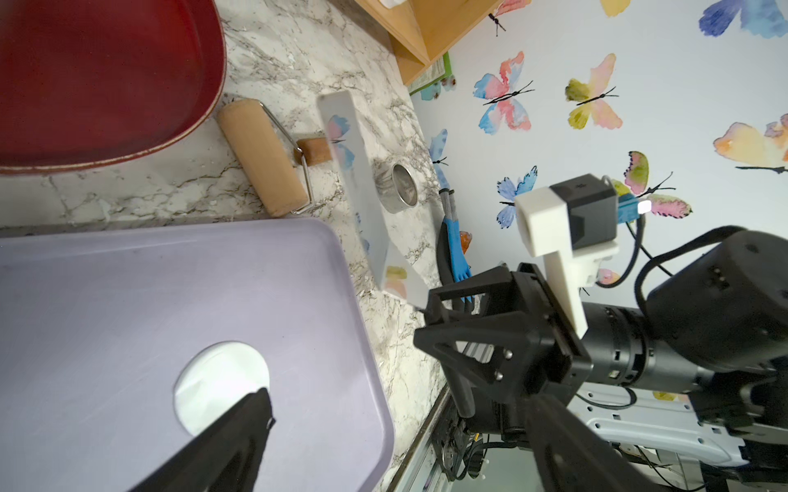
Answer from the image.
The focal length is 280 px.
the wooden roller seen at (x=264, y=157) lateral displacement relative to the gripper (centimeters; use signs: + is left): 12.1
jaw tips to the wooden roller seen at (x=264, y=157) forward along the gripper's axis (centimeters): 19.7
